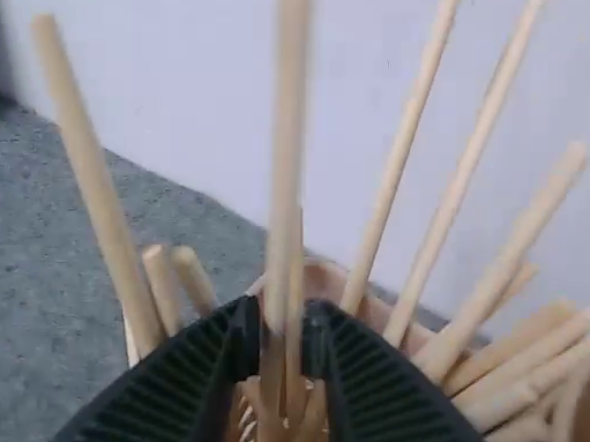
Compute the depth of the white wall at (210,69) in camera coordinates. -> about 33.8 cm
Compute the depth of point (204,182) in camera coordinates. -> about 40.4 cm
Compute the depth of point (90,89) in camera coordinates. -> about 40.9 cm
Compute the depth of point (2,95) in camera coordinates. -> about 47.0 cm
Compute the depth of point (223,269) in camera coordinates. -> about 35.2 cm
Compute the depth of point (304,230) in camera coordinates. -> about 37.7 cm
